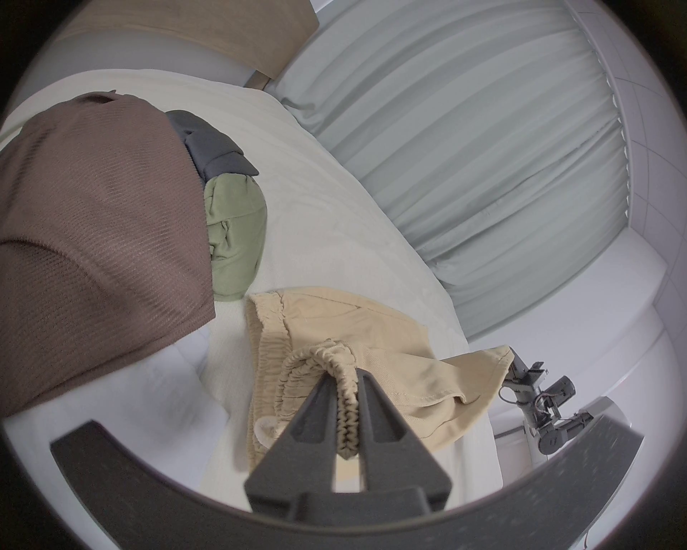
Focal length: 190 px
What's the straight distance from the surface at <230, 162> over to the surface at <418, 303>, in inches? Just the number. 23
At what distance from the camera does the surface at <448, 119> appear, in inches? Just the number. 29
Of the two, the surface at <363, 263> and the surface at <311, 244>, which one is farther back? surface at <363, 263>
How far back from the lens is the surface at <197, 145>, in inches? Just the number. 5
